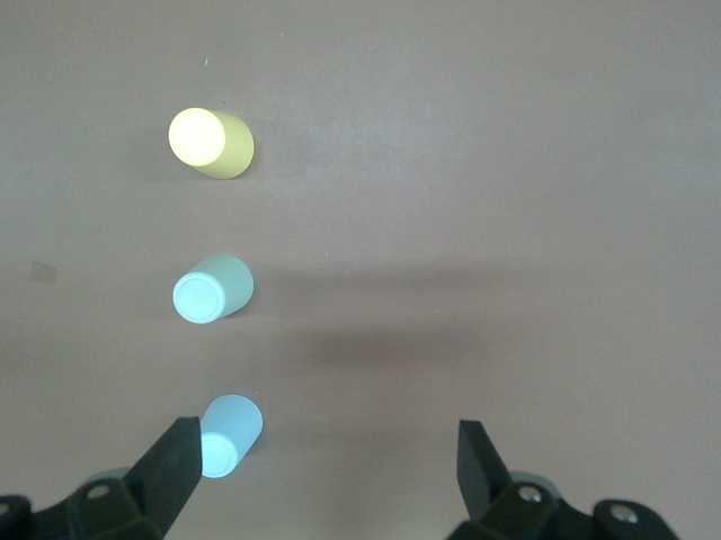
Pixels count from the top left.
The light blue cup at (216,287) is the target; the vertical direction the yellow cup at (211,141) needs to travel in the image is down.
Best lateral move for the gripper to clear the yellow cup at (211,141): right.
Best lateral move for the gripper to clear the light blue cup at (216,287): right.
